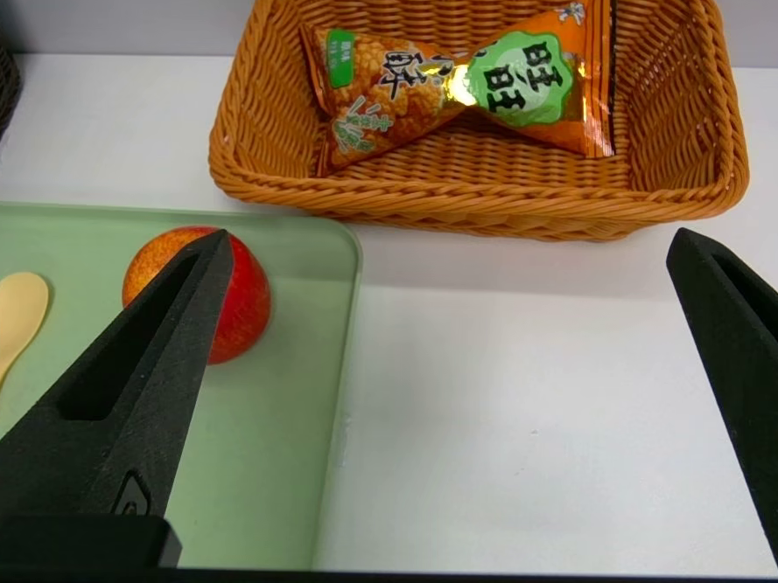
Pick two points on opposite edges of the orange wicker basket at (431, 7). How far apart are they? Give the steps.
Real span ≈ 29.3 cm
Edges: (222, 98), (736, 103)
Apparent span = √((736 - 222)² + (103 - 98)²) = 514 px
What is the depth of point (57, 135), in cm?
45.5
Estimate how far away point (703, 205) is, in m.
0.282
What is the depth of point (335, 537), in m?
0.305
